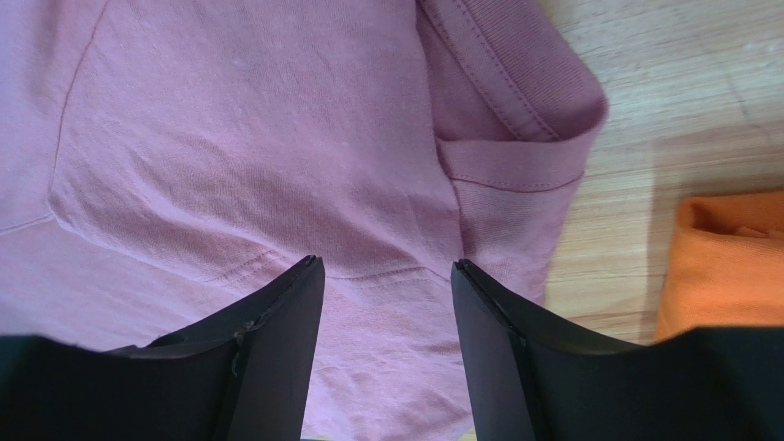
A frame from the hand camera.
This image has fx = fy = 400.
Query: Relative to the orange t-shirt at (725, 274), is the gripper positioned on the left or the right in this image? Return JSON.
Result: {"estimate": "left"}
Query: Toward the pink cloth at (241, 135): must the orange t-shirt at (725, 274) shift left or right in the frame? Return JSON.
Result: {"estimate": "left"}
Query: Image-space vertical direction needed to move the pink cloth at (241, 135) onto the orange t-shirt at (725, 274): up or down? Return JSON.
Result: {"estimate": "down"}
